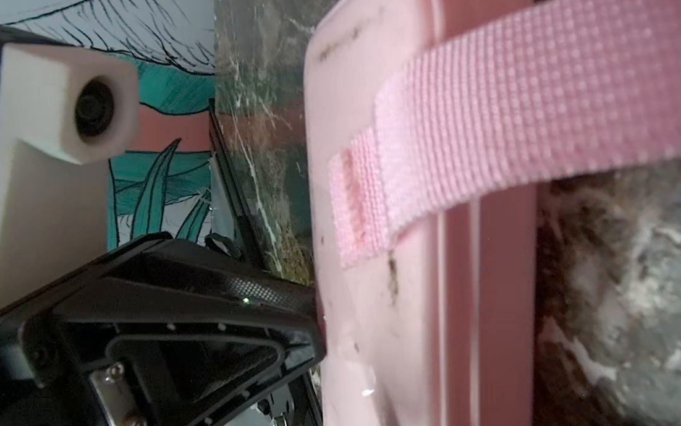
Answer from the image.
The actual distance between pixel (232, 217) and pixel (414, 57) is close to 44.8 centimeters.
The actual distance between pixel (589, 210) and pixel (188, 209) is close to 64.2 centimeters.
Measured point to point, pixel (54, 345) and pixel (599, 247) are 15.6 centimeters apart.
From the camera, pixel (54, 345) is more distant than pixel (589, 210) by 6.6 centimeters.
Between pixel (599, 247) and pixel (232, 217), the nearer to the camera turns out to be pixel (599, 247).
In the depth comparison of pixel (93, 104) and pixel (414, 57), the closer one is pixel (414, 57).
Pixel (188, 209) is at a depth of 66.2 centimeters.
